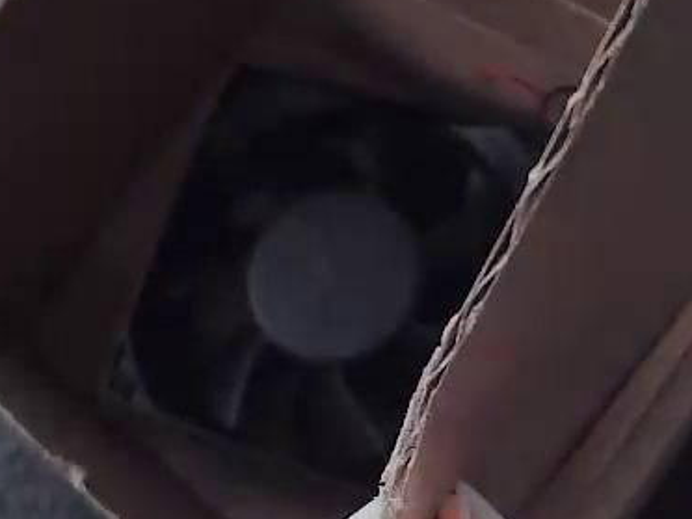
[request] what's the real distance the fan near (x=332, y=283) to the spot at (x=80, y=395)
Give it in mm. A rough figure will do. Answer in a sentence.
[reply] In the real scene, the fan near (x=332, y=283) and the spot at (x=80, y=395) are separated by 79 mm, point to point.
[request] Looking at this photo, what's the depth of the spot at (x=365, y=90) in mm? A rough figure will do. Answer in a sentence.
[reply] The estimated depth of the spot at (x=365, y=90) from the camera is 291 mm.
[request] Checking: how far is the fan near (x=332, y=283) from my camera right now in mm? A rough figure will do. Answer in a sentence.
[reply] From the viewpoint of this photo, the fan near (x=332, y=283) is 252 mm away.
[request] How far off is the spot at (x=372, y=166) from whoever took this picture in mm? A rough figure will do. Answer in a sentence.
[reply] The camera is separated from the spot at (x=372, y=166) by 263 mm.
